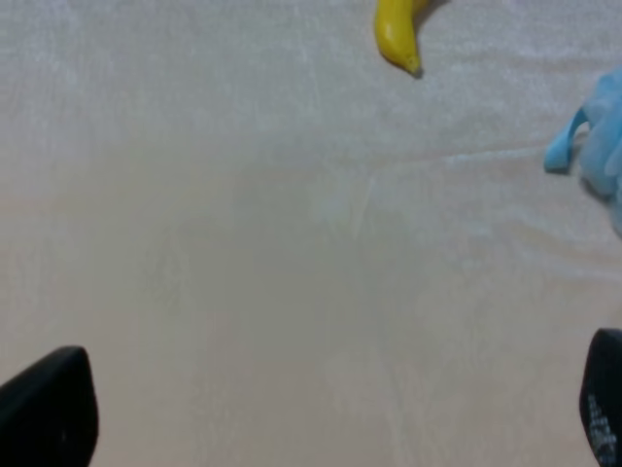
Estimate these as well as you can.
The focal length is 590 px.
Quick one: the spot at (571, 216) nearer the lens than the banana at pixel (397, 29)? Yes
Is the spot at (531, 168) or the spot at (326, 274) the nearer one? The spot at (326, 274)
What is the distance between the camera and the spot at (539, 63)? Roughly is fine. 23 in
Estimate the camera's range to the sponge at pixel (595, 146). Roughly is fine. 17 in
Tell which is farther away: the spot at (17, 284) or the spot at (569, 118). The spot at (569, 118)
how far away is the spot at (519, 183) from the camera in this shot
Roughly is fine. 19 in
What is the Euclidean distance between the spot at (17, 284) and the banana at pixel (397, 29)? Roughly is fine. 15 in
